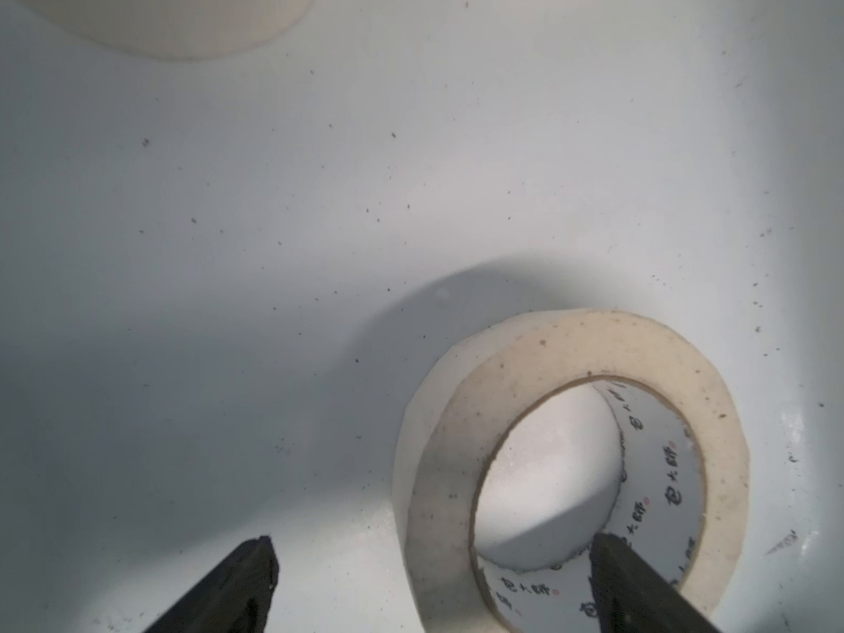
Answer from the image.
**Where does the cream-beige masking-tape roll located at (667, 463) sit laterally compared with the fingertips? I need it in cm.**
right by 8.0

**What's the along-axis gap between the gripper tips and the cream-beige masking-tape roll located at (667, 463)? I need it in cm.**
2.8

